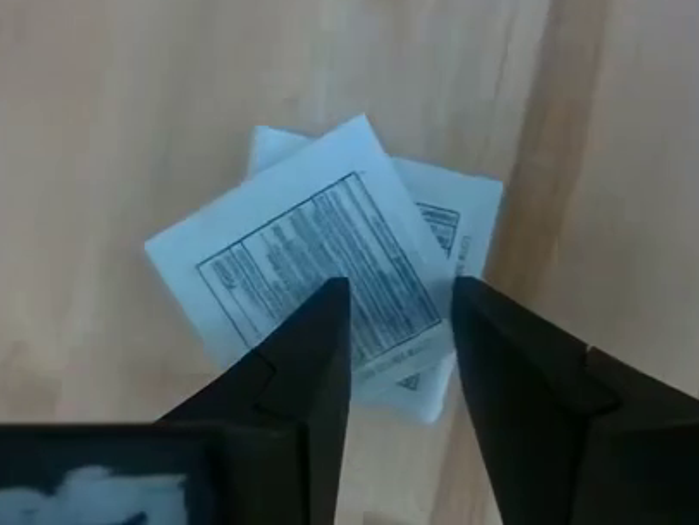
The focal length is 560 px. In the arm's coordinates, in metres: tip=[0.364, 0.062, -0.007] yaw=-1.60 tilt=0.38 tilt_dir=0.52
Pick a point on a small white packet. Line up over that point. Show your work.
Small white packet: at (317, 222)
Going straight down, the gripper lands at: (417, 311)
Error right in the picture ≈ -0.019 m
Error up in the picture ≈ 0.016 m
Picture right, in the arm's axes = (cos(yaw), sin(yaw)) = (cos(-1.60), sin(-1.60)) = (-0.029, -1.000)
Picture up, in the arm's axes = (-sin(yaw), cos(yaw)) = (1.000, -0.029)
Move = error right * picture right + error up * picture up = -0.019 * (-0.029, -1.000) + 0.016 * (1.000, -0.029) = (0.017, 0.019) m
Goal = tip + move = (0.364, 0.062) + (0.017, 0.019) = (0.381, 0.081) m
Length of the move = sqrt(0.017^2 + 0.019^2) = 0.025 m
Lined up to begin with (within 0.02 m)? 0.025 >= 0.02, so no
